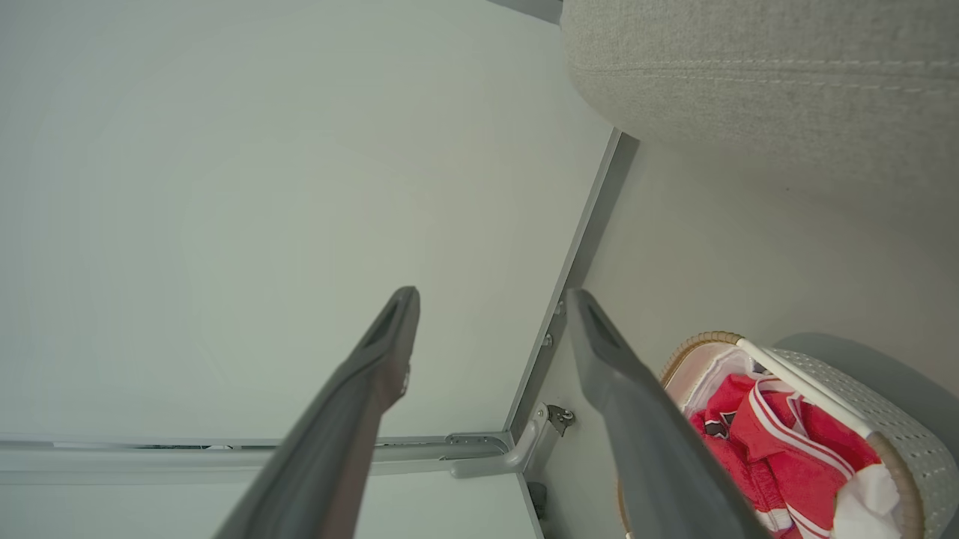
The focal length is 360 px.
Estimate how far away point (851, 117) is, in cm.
13.9
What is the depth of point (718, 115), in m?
0.206
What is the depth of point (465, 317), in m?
0.828
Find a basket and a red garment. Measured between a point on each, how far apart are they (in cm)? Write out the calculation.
Basket: at (857, 401), depth ≈ 27.9 cm
Red garment: at (790, 454), depth ≈ 31.4 cm
Difference in the image plane ≈ 6.2 cm
Depth difference = 31.4 - 27.9 = 3.5 cm
Straight-line distance = √(difference in the image plane² + depth difference²) = √(6.2² + 3.5²) = 7.1 cm
